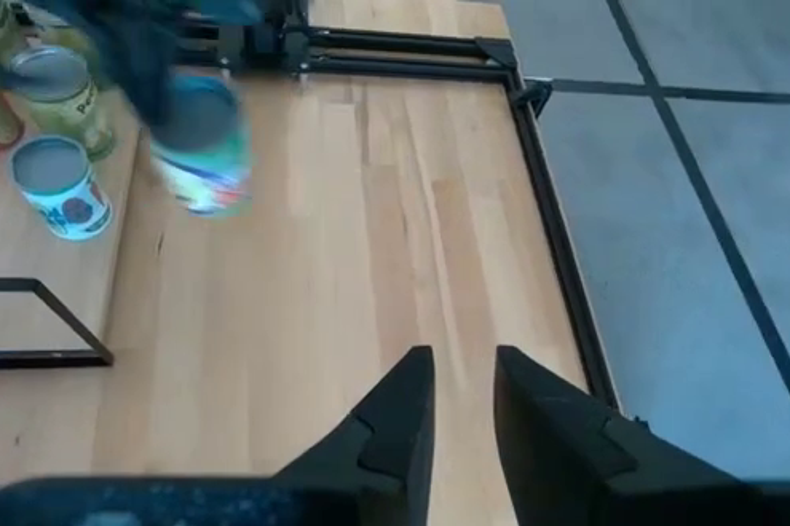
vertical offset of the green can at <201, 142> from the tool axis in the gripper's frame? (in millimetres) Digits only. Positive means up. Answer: 24
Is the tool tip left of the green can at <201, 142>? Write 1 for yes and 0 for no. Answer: 0
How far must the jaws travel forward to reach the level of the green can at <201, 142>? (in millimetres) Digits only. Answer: 249
